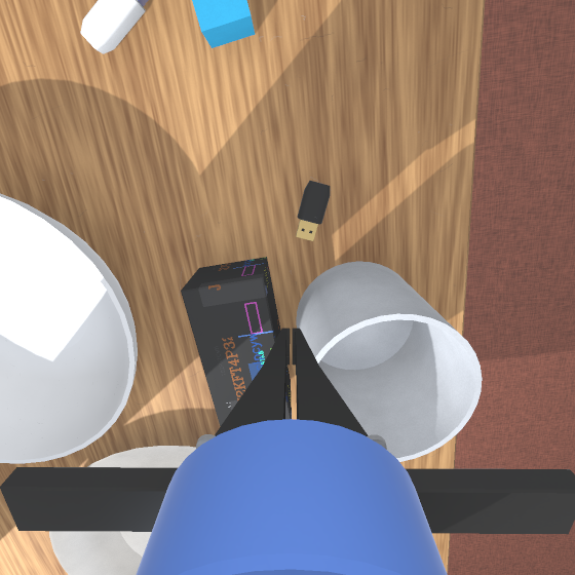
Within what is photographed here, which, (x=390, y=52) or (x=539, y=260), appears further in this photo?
(x=539, y=260)

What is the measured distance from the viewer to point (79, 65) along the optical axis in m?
0.194

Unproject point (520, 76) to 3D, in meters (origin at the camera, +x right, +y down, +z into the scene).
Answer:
(0.503, -0.457, 0.735)

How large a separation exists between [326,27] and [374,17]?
27mm

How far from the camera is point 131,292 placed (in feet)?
0.794

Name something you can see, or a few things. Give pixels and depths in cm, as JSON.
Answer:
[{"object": "bowl", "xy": [58, 339], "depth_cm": 25.0}, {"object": "mug", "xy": [390, 359], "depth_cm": 25.6}, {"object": "USB stick", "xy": [312, 209], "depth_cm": 21.5}, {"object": "plug", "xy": [111, 23], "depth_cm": 17.6}, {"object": "box", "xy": [233, 328], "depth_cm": 20.0}, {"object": "cube", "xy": [224, 21], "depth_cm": 16.7}]

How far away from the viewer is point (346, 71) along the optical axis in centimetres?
19.7

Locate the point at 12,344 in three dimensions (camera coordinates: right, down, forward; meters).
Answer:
(-0.202, 0.042, 0.250)

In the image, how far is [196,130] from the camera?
0.207 meters

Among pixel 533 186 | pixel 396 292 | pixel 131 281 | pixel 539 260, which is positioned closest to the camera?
pixel 396 292

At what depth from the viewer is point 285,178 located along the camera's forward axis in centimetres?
21.7

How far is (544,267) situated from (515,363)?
291mm

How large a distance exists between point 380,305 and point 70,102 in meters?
0.213

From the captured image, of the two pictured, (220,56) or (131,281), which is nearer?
(220,56)

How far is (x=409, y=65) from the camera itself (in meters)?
0.196

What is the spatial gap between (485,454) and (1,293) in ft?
4.315

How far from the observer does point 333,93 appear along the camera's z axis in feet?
0.659

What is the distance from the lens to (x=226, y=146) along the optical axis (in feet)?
0.689
